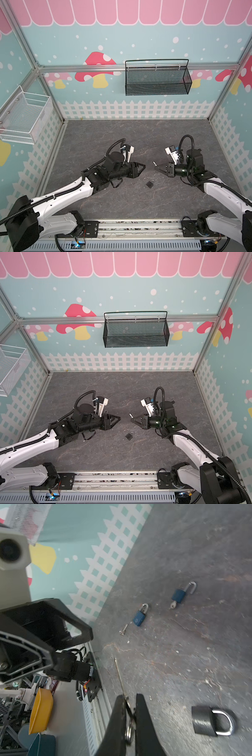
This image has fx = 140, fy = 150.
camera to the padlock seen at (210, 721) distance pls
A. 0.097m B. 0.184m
B
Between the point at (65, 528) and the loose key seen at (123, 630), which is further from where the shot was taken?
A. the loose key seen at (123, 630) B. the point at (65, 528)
B
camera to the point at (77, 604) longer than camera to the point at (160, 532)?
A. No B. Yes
B
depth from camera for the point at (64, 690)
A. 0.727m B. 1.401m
A
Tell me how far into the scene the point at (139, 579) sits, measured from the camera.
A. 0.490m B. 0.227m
A
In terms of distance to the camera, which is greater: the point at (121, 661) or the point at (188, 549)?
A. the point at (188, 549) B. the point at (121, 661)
B
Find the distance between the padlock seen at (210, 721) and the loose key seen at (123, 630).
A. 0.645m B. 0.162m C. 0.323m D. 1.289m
C
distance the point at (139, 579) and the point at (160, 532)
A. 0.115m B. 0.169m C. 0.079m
B
